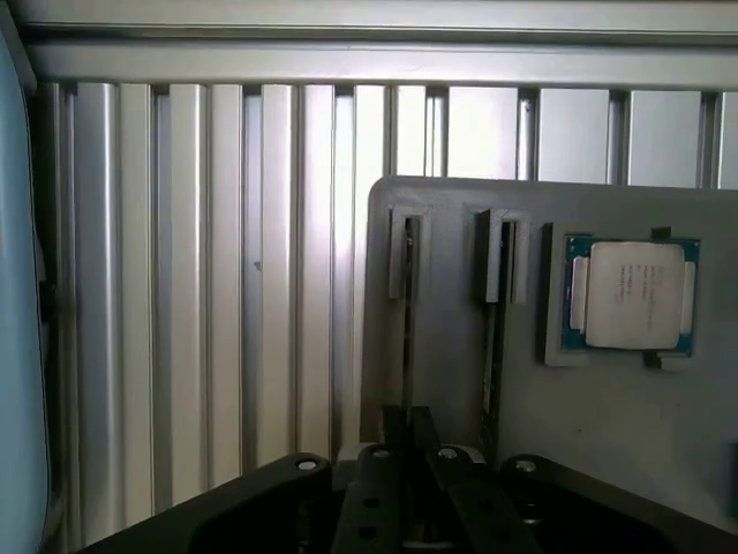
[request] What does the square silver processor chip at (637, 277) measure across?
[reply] roughly 3.7 cm
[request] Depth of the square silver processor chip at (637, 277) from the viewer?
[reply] roughly 17.3 cm
